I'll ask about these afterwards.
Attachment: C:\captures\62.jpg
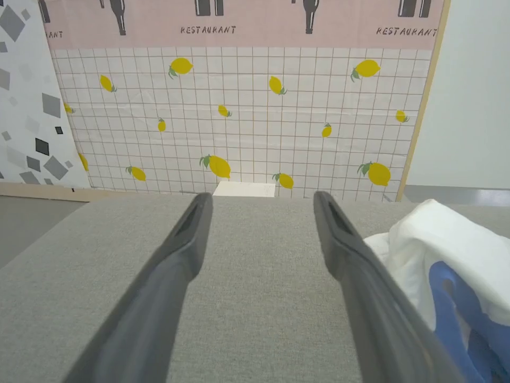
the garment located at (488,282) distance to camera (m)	0.179
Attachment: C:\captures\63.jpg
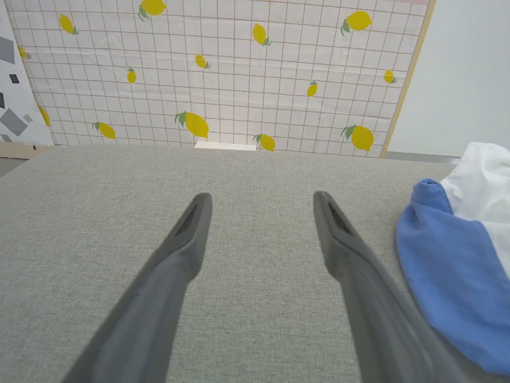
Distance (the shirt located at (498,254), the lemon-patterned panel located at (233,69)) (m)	0.788
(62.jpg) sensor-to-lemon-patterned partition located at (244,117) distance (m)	0.884
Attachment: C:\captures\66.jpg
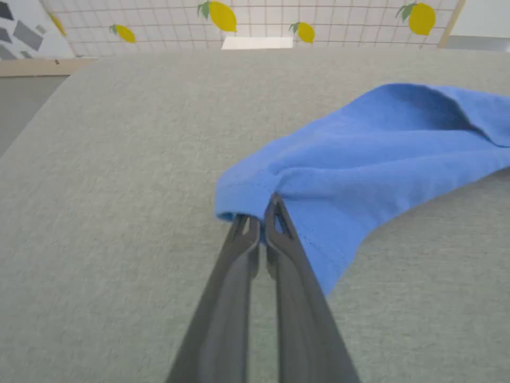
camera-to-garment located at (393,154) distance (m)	0.166
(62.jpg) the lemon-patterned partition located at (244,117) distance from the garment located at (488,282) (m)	0.801
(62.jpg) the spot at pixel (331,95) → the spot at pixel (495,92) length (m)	0.655
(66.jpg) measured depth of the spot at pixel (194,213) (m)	0.208
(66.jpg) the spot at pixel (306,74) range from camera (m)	0.308
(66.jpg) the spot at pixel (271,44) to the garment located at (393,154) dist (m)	0.746
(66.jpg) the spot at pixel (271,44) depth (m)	0.775
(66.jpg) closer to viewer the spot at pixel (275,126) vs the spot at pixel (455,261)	spot at pixel (455,261)
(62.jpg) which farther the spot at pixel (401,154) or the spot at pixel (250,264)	spot at pixel (401,154)
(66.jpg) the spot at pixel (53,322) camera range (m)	0.175
